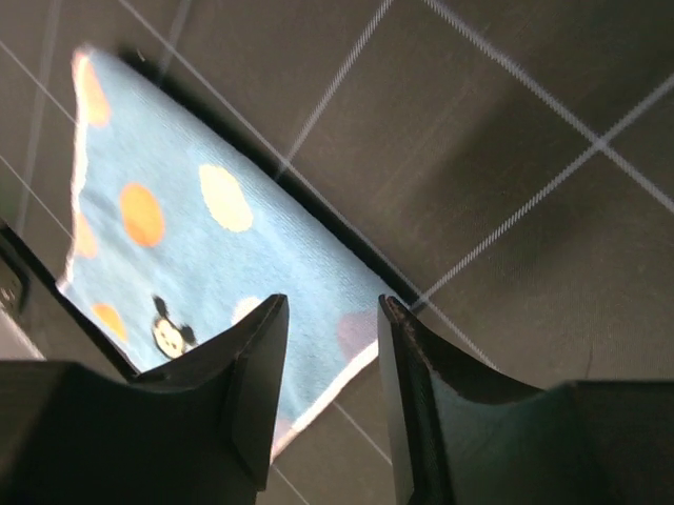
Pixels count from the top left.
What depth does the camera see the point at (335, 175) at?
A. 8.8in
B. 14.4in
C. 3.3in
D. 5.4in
A
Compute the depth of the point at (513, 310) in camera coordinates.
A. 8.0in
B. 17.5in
A
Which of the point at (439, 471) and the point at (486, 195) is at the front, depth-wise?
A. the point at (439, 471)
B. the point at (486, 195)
A
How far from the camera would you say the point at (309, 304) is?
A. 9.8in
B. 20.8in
A
